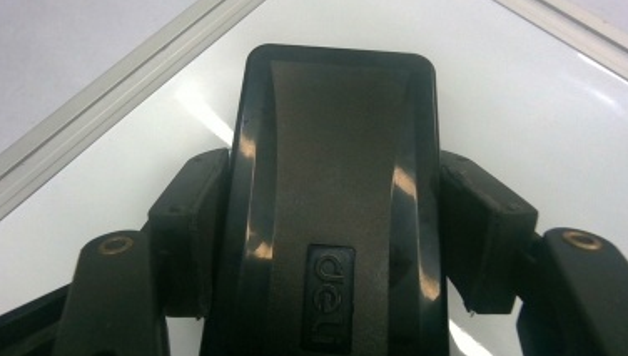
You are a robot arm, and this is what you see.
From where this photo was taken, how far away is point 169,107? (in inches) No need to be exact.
5 inches.
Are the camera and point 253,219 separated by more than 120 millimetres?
No.
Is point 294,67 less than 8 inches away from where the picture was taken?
Yes.
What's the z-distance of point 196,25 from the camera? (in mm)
137 millimetres.
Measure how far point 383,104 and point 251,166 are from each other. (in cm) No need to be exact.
3 centimetres.
